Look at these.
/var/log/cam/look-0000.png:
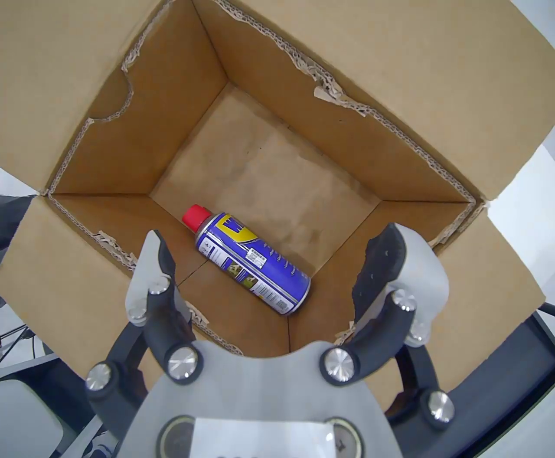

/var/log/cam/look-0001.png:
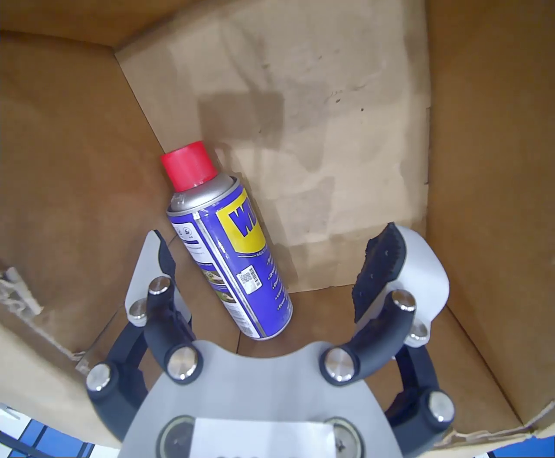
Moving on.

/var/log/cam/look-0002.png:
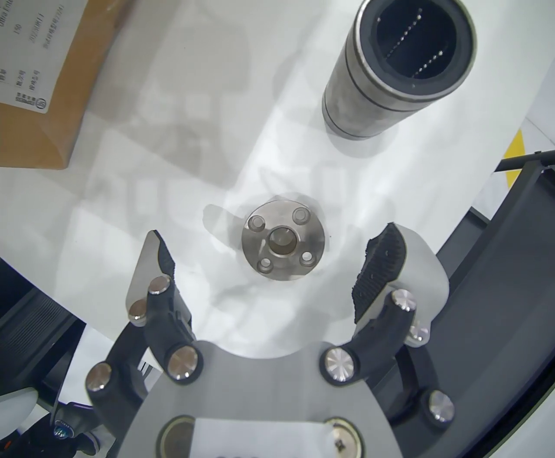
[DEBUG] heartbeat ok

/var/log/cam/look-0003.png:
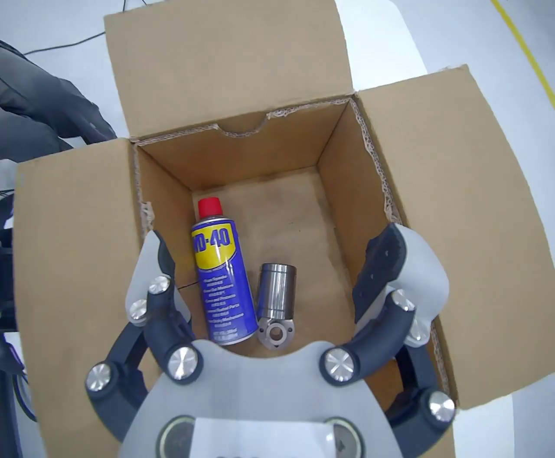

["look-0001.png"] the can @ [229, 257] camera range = 16.0 centimeters.
